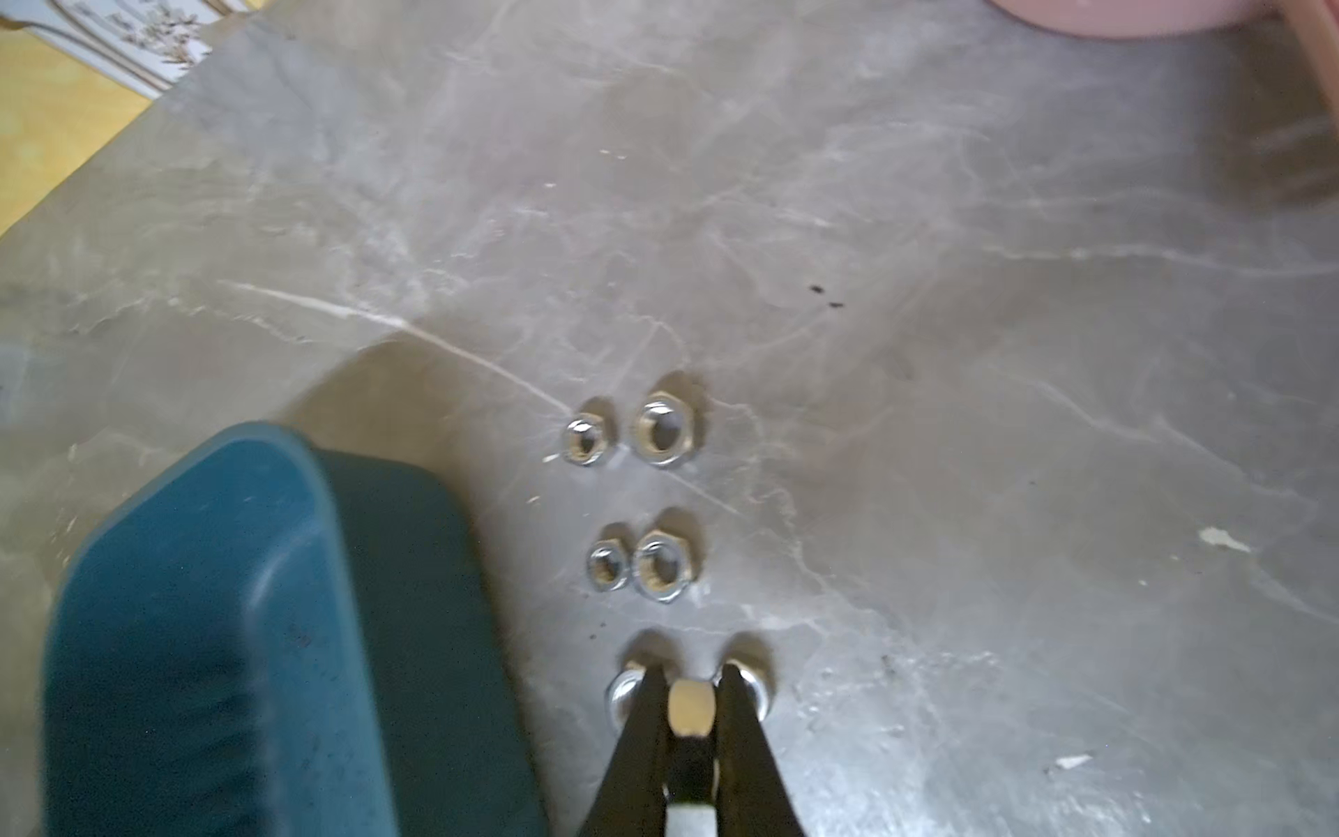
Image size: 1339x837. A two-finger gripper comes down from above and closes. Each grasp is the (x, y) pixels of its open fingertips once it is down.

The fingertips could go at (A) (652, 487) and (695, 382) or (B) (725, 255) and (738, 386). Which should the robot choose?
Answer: A

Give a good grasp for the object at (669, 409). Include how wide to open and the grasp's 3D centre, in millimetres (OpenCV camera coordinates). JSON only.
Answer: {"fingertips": [[650, 497], [691, 370]], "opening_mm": 46, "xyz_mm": [-4, 4, 175]}

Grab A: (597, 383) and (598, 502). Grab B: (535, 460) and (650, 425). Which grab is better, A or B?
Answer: A

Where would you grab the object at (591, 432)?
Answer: [[582, 498], [605, 388]]

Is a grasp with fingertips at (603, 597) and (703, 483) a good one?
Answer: No

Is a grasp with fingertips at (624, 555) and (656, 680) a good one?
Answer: No

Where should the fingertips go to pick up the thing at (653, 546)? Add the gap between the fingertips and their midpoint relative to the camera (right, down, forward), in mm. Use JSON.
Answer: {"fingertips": [[651, 499], [688, 630]], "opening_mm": 44, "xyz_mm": [-5, 48, 169]}

